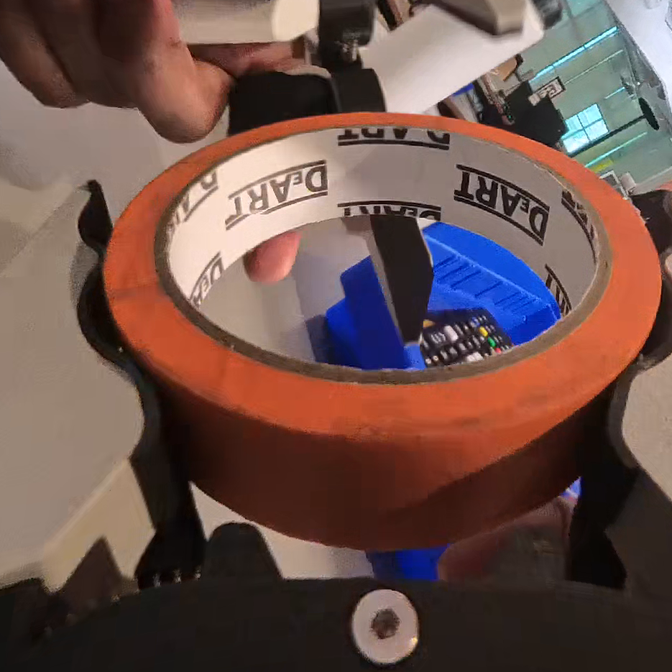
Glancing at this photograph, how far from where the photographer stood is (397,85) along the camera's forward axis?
44.5 centimetres

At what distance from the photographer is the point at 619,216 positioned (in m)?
0.100

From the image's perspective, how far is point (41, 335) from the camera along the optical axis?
0.090 metres

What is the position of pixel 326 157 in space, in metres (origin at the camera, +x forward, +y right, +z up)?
(0.134, -0.001, 0.045)

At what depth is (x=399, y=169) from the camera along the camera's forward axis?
0.451 ft

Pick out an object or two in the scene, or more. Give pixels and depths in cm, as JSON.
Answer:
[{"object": "blue bin", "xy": [480, 286], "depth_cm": 40.2}, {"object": "orange tape roll", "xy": [368, 435], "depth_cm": 7.3}]

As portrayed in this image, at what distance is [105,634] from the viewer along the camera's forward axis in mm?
58

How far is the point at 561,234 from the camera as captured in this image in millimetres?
115

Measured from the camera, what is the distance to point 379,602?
58 mm

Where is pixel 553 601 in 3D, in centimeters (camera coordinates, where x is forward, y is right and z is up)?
(5.6, 2.0, -2.3)

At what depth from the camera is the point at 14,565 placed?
2.63 inches
